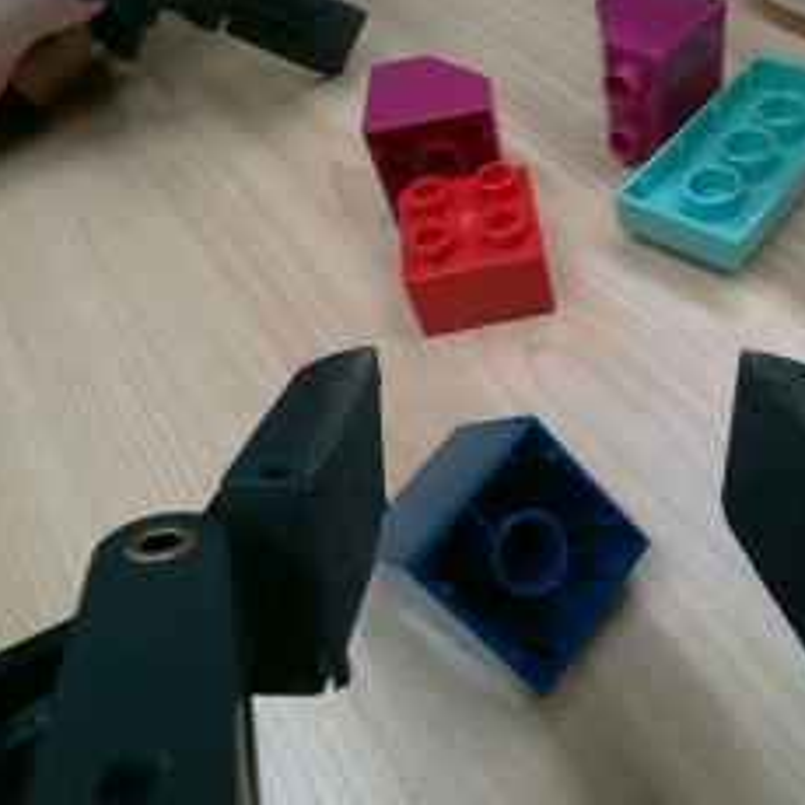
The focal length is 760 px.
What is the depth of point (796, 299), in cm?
16.4
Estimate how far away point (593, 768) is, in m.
0.12
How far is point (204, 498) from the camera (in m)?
0.16
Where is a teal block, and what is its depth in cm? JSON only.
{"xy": [712, 197], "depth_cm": 17.8}
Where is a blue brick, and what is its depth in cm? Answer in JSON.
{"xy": [509, 533], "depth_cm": 12.5}
